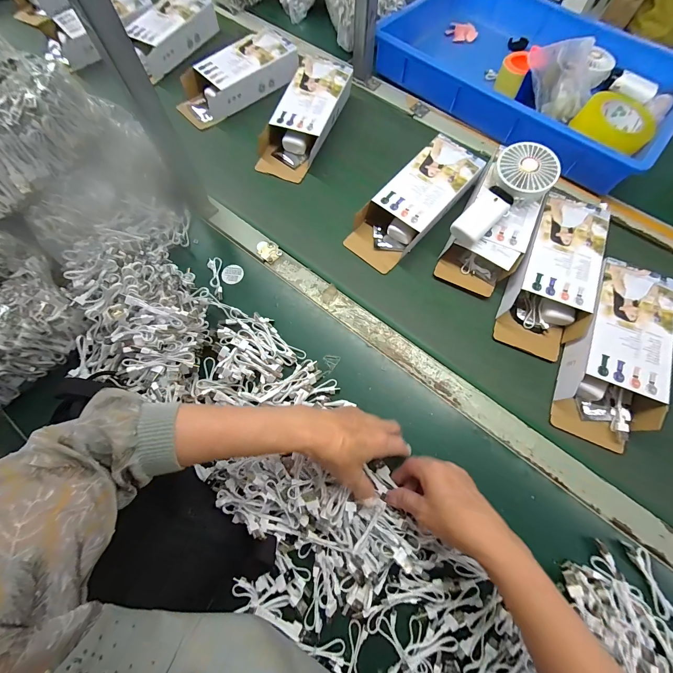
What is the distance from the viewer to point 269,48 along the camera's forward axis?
61.7 cm

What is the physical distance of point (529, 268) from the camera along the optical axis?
0.447 m

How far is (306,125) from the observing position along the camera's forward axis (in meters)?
0.540

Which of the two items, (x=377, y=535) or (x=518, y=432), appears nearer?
(x=377, y=535)

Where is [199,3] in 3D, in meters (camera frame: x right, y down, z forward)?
(-0.293, -0.708, 0.655)

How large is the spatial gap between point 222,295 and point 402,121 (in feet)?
1.604

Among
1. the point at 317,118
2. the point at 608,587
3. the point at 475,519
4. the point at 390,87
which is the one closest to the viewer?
the point at 475,519

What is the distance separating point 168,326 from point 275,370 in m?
0.145

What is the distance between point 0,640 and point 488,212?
58.0 centimetres

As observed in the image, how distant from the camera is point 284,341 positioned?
17.65 inches

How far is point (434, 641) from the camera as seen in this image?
325 mm

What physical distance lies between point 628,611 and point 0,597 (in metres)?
0.530

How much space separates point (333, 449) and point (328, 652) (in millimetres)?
238

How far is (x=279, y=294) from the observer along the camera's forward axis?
47.5cm

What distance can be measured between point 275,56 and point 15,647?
0.832 meters

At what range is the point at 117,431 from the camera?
0.811ft

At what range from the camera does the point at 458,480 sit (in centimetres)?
31.4

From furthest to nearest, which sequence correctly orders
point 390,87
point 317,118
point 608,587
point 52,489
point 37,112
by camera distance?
point 390,87 → point 317,118 → point 37,112 → point 608,587 → point 52,489

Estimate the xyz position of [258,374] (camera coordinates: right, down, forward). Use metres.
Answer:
(-0.108, 0.053, 0.429)

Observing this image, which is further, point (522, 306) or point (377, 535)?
point (522, 306)

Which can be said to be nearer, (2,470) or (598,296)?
(2,470)

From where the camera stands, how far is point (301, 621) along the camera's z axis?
0.345 m

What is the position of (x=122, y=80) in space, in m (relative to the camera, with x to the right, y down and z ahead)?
(-0.239, -0.287, 0.344)
